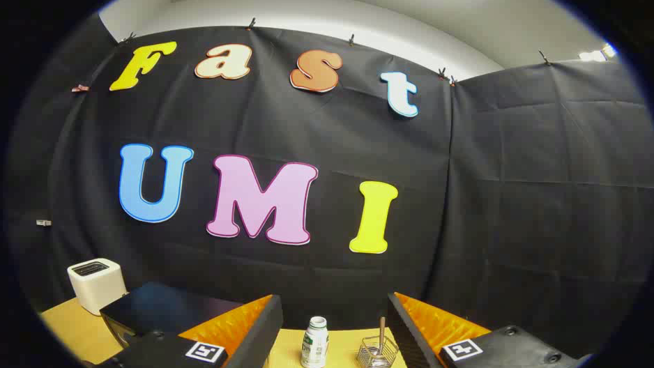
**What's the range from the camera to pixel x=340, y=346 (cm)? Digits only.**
52.5

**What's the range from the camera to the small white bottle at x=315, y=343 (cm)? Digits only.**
38.2

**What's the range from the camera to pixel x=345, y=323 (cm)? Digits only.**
74.3

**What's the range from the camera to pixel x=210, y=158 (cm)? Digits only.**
71.1

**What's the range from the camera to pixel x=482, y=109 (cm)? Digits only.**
85.2

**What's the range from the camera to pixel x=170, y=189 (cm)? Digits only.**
66.5

